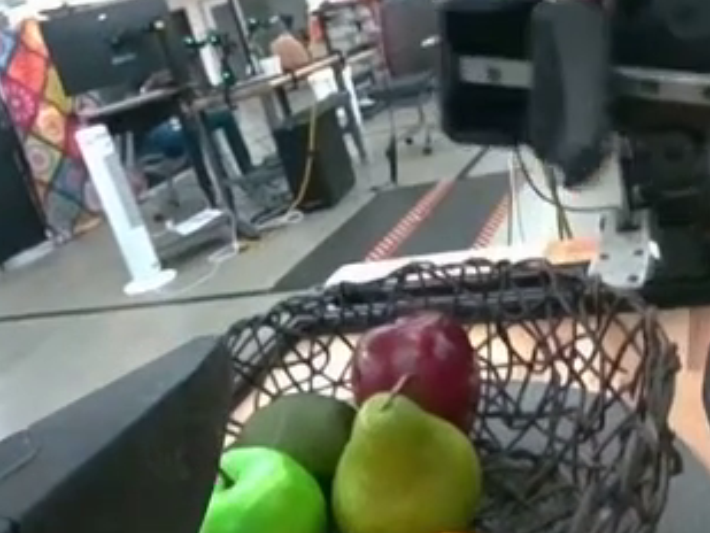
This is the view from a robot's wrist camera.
At what distance from the camera does the point at (672, 334) appear? Answer: 1.7 ft
Determine the additional camera distance of the point at (187, 265) over the point at (79, 377). Answer: 3.2 ft
Of the point at (373, 426) and the point at (458, 166), which has the smaller depth? Answer: the point at (373, 426)
